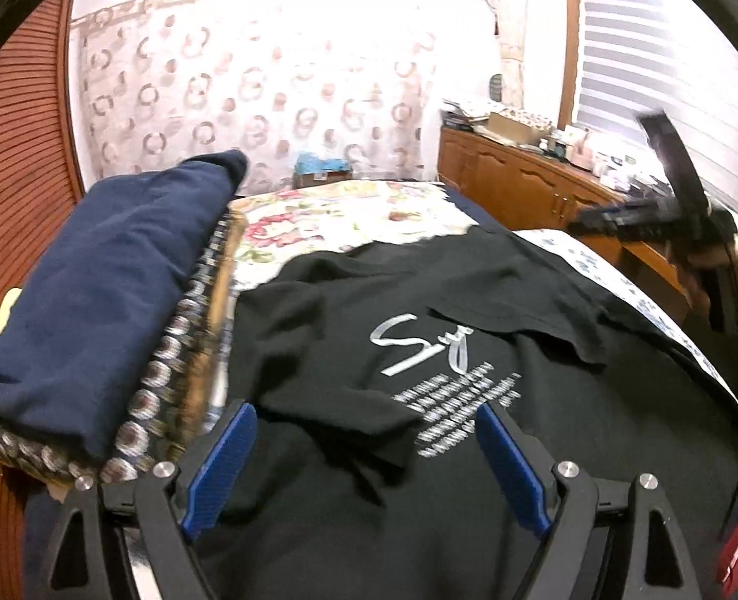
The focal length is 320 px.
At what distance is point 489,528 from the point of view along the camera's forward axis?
135 millimetres

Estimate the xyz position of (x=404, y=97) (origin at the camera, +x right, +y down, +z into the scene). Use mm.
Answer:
(243, -1369, 1811)

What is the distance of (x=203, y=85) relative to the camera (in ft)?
4.448

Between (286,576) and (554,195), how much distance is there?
1684 mm

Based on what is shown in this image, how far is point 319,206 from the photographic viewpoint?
1195 millimetres

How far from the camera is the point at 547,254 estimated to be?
36.4cm

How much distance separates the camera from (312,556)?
0.118 m

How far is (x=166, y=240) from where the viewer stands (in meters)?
0.182

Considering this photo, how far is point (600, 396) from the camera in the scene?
0.202m

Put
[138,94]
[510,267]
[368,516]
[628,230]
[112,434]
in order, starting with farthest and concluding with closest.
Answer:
[138,94], [510,267], [628,230], [368,516], [112,434]

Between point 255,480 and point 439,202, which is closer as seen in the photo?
point 255,480

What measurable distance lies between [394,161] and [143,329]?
2203mm

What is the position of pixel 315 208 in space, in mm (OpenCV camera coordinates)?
(-208, -356, 1184)

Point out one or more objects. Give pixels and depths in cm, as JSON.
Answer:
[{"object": "black T-shirt", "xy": [369, 305], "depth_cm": 28.0}, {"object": "folded navy garment", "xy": [96, 295], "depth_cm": 13.6}]

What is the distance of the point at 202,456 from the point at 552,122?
2.178 m

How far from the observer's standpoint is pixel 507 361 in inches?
9.50

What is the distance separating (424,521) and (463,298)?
0.694 ft

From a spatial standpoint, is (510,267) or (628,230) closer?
(628,230)
